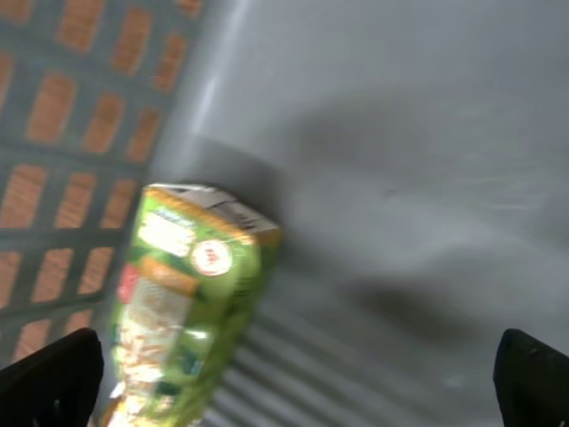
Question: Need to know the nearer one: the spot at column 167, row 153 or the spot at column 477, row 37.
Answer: The spot at column 477, row 37

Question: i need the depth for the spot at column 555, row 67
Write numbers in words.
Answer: Fifteen centimetres

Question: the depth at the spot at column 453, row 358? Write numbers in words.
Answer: Sixteen centimetres

